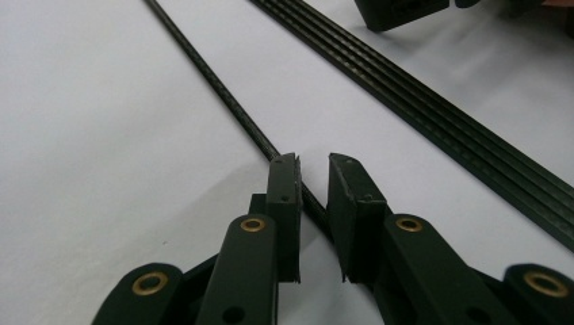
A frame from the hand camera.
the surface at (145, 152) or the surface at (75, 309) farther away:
The surface at (145, 152).
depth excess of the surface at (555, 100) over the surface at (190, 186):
0.044 metres.
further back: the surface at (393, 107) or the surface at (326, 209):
The surface at (393, 107).
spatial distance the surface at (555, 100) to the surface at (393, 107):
0.096 metres.
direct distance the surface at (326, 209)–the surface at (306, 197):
0.008 metres.
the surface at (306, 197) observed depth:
0.098 metres.
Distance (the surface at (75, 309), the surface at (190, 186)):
0.051 metres.
